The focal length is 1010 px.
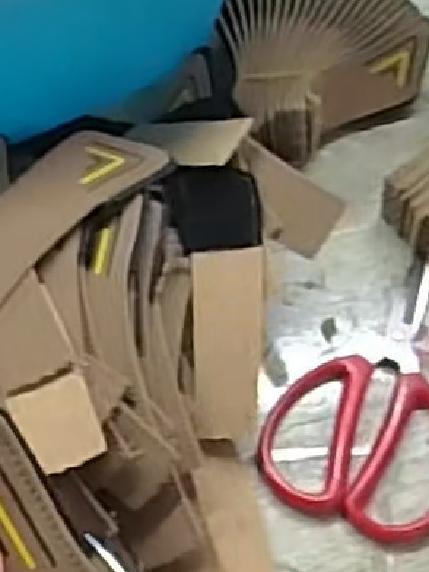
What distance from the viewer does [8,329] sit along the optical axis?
468mm

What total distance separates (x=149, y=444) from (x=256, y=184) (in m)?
0.16

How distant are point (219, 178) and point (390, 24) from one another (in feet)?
0.64

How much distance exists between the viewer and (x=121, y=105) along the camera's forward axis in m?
0.65

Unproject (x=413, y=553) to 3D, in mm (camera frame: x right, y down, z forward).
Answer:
(98, 132, 492)

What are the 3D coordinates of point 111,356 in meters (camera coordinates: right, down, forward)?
(-0.049, 0.034, 0.476)

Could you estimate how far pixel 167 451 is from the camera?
46.3 cm

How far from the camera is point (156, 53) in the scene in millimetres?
632

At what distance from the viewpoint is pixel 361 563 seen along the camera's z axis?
0.48 metres

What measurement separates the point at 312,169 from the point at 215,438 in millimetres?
223

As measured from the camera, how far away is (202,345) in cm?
52.4

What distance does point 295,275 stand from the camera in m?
0.59

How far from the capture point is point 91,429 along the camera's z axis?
436mm

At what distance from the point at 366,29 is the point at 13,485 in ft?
1.49

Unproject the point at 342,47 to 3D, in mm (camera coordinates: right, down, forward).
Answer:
(80, -149, 661)

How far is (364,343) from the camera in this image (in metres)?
0.56

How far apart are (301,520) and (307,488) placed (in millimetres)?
17
